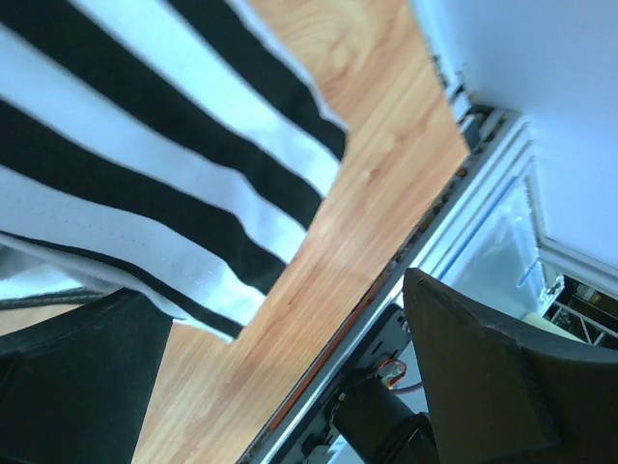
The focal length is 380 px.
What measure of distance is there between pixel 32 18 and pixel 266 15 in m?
0.092

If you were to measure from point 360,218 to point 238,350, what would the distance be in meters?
0.126

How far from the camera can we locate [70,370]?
8.2 cm

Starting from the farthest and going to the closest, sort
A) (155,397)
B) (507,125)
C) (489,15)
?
(507,125) → (489,15) → (155,397)

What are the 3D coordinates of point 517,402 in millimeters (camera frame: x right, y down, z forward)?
(40, 33, 71)

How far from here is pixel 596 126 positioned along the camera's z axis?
312 millimetres

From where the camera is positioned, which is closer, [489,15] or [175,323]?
[175,323]

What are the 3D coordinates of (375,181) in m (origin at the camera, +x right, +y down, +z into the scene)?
(0.049, -0.034, 0.266)

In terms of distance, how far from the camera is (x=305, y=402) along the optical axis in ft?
1.145

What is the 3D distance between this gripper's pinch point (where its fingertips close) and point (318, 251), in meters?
0.114

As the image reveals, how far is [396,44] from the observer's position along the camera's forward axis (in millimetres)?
223

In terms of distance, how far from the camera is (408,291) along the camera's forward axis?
0.142 metres

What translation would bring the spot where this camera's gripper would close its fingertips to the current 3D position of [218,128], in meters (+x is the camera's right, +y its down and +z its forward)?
(-0.032, -0.064, 0.017)

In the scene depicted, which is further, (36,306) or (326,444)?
(326,444)

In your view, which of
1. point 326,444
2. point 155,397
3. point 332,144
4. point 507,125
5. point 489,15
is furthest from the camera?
point 326,444

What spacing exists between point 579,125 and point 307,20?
275 millimetres

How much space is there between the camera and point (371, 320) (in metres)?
0.350

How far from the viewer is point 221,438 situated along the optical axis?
0.950 ft

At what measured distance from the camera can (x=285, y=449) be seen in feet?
1.152

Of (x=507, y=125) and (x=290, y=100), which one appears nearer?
(x=290, y=100)

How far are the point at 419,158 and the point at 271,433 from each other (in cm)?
27.4

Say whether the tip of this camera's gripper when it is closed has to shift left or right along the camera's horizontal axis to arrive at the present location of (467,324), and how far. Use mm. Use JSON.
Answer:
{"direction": "right", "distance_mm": 46}

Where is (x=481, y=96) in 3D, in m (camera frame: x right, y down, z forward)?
(0.171, -0.130, 0.365)

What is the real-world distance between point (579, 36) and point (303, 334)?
28.7cm

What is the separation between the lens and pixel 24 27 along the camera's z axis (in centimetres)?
11.4

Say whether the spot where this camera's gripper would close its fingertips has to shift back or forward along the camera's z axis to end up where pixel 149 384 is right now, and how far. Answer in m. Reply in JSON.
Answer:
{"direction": "back", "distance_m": 0.026}
